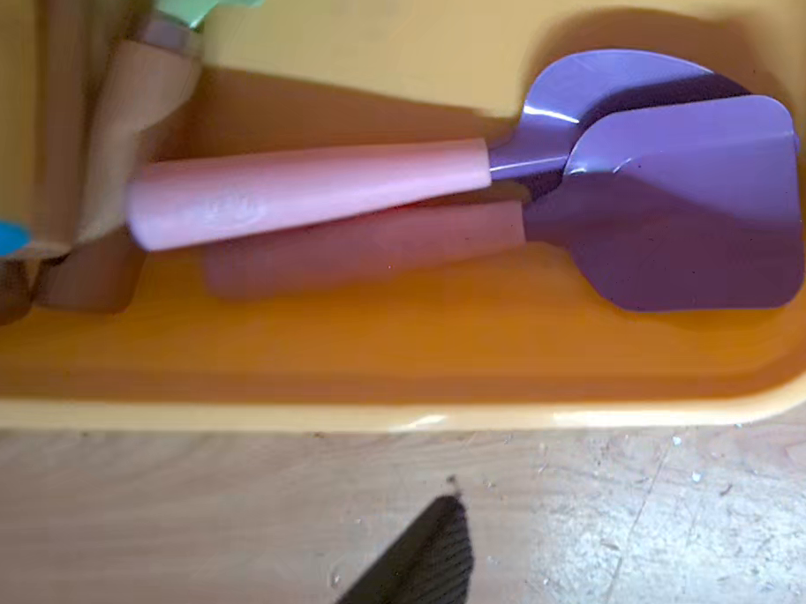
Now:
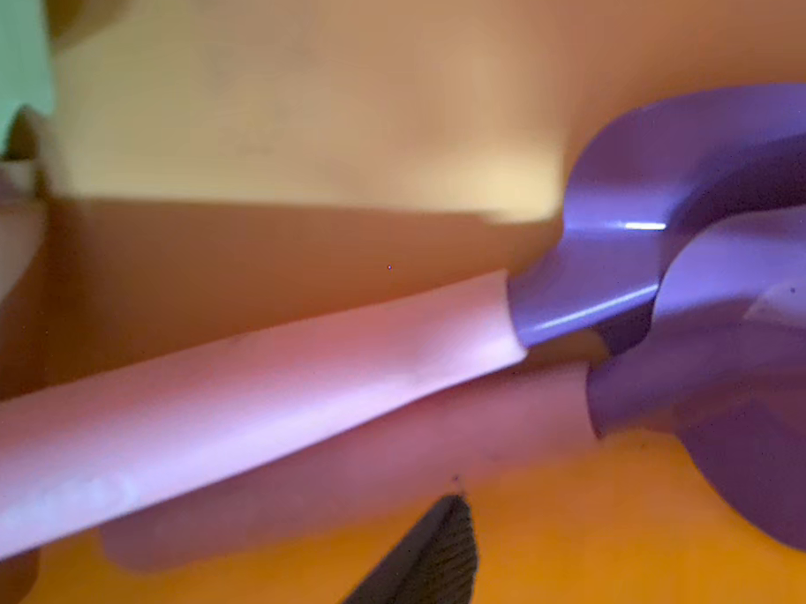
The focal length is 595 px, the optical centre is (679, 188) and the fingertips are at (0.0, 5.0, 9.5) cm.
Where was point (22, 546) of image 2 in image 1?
[186, 240]
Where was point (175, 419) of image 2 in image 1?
[292, 172]
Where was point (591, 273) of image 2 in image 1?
[533, 144]
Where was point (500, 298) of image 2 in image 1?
[483, 149]
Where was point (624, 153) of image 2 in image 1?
[557, 80]
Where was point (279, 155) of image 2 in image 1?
[359, 58]
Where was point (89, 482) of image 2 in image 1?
[241, 202]
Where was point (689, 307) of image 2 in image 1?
[583, 169]
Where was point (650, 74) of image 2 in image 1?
[576, 42]
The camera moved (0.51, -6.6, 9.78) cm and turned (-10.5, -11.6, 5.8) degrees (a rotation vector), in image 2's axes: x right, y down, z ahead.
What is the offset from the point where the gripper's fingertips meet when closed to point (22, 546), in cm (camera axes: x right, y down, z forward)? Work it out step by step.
In image 1: (186, 240)
Lens distortion: small
With the camera's turn undone = (186, 240) rotated by (10.5, 11.6, -5.8) degrees = (365, 168)
Parallax in y = 168 - 546 = -378 px
Pixels from centre = 168 - 188 = -20 px
Depth = (focal length · move down - pixels from centre · move ahead) / parallax = (595 · (-6.6) - (-20) · 9.78) / (-378) = (-3927 - (-195.6)) / (-378) = -3731.4 / (-378) = 9.9 cm
Right of the camera ≈ -10.9 cm
Down from the camera ≈ 5.6 cm
Offset = (right, down, depth) - fingertips = (-10.9, 5.6, 9.9) - (0.0, 5.0, 9.5) = (-10.9, 0.6, 0.4) cm
Between the fingers? no
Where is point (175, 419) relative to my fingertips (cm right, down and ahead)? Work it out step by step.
In image 1: (292, 172)
Lens distortion: small
With the camera's turn undone = (292, 172) rotated by (10.5, 11.6, -5.8) degrees = (436, 99)
Parallax in y = 99 - 419 = -320 px
Pixels from centre = 99 - 188 = -89 px
Depth = (focal length · move down - pixels from centre · move ahead) / parallax = (595 · (-6.6) - (-89) · 9.78) / (-320) = (-3927 - (-870.42)) / (-320) = -3056.58 / (-320) = 9.6 cm
Right of the camera ≈ -8.1 cm
Down from the camera ≈ 3.5 cm
Offset = (right, down, depth) - fingertips = (-8.1, 3.5, 9.6) - (0.0, 5.0, 9.5) = (-8.1, -1.5, 0.1) cm
Between the fingers? no
